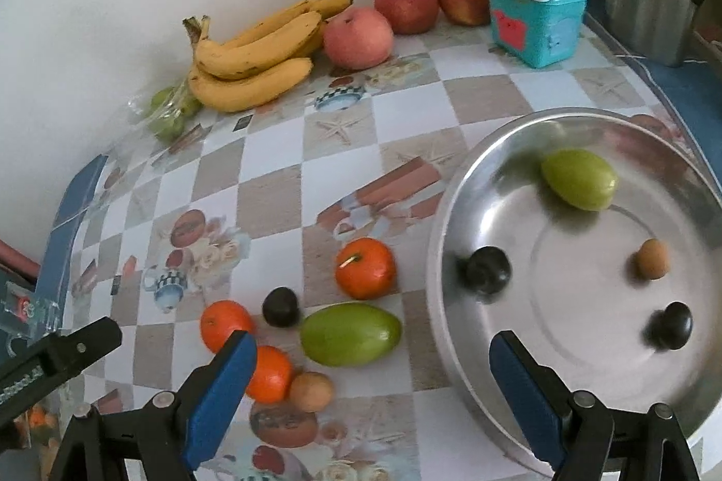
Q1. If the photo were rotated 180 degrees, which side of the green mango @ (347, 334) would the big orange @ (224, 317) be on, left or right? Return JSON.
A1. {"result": "right"}

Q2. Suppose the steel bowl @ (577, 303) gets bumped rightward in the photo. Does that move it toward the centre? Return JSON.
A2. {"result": "no"}

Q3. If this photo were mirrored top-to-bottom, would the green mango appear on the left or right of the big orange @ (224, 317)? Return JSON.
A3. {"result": "right"}

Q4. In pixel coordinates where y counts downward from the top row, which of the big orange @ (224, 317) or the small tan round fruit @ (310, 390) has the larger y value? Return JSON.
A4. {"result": "the small tan round fruit"}

